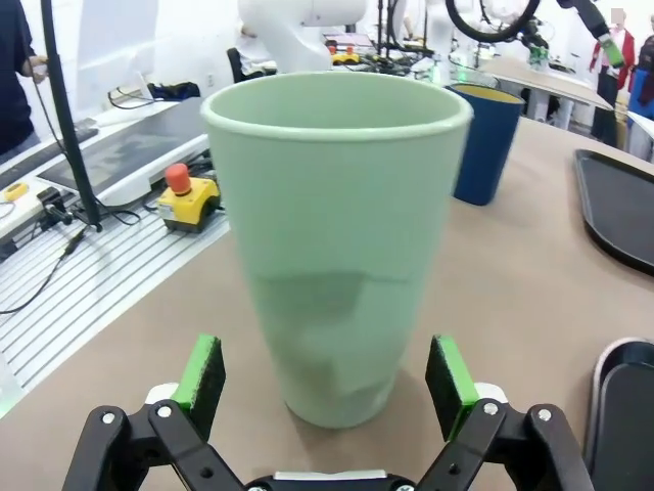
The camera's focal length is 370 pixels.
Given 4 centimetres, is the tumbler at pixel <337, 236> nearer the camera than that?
No
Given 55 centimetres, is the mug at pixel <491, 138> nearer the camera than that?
Yes
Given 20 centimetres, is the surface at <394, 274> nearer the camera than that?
Yes
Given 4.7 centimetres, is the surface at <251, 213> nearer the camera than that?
No
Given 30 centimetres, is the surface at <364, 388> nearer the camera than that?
Yes
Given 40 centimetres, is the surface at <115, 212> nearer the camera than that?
No
